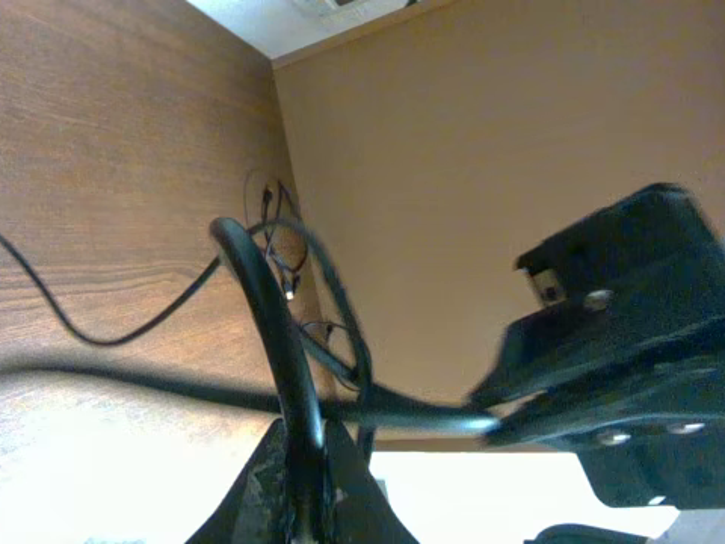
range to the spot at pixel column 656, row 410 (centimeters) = 13.9
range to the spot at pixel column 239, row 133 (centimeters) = 82.2
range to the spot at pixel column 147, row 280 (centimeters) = 54.4
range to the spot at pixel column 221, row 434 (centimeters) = 63.0
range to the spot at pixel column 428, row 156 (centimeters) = 95.5
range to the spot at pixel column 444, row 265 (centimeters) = 95.7
